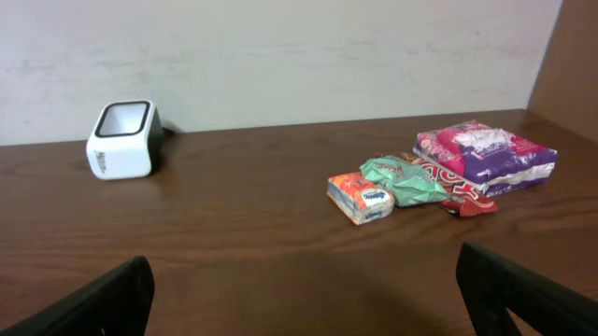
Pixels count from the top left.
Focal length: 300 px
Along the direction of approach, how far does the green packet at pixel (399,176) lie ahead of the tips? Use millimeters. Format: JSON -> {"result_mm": 266}
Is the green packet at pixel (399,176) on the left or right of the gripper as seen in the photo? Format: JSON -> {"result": "right"}
